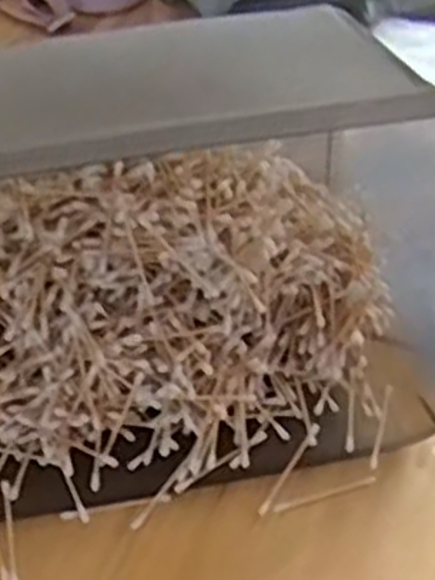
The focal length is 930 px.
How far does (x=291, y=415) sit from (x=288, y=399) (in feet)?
0.050

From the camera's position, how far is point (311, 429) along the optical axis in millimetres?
622

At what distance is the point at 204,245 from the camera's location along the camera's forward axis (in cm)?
59.8

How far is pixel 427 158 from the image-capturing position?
2.295 feet

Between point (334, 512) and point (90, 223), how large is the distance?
0.243m

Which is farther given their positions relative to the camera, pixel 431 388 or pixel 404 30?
pixel 404 30

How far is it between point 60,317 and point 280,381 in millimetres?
162

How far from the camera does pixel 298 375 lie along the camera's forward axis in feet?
2.143

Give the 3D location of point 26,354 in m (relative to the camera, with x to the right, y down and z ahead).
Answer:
(-0.123, 0.041, 0.594)

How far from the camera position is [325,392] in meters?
0.643

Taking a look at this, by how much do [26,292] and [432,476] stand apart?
0.294 metres

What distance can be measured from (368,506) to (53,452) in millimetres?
210

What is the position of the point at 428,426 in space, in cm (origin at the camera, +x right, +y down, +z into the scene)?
(14.3, 9.3, 63.0)

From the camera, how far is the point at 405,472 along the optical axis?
0.618 metres

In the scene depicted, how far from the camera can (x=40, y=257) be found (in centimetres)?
57.9

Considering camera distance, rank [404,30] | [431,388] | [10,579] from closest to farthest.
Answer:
[10,579] → [431,388] → [404,30]

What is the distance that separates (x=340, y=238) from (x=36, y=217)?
21.7 centimetres

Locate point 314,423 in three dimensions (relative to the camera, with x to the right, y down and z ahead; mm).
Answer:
(65, 91, 624)

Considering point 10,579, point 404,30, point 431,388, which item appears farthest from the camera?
point 404,30

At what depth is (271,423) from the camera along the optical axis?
0.621 meters

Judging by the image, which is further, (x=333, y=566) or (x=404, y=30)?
(x=404, y=30)

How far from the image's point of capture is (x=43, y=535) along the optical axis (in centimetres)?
57.7
